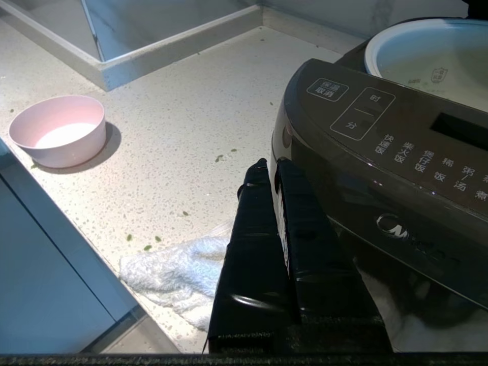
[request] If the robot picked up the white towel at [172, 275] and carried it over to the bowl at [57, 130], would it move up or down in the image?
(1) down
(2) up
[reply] 2
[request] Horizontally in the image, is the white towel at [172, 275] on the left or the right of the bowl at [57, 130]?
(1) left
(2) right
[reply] 2
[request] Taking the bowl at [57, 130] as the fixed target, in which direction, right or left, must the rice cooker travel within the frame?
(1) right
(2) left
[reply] 2
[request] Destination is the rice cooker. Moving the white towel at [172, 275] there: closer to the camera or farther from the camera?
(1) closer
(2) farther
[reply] 1
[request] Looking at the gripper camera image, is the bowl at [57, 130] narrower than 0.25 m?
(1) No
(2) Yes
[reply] 2
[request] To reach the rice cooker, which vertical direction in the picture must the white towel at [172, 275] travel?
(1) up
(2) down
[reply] 1
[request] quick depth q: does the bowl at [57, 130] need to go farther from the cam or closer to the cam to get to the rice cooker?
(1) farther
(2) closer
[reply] 2
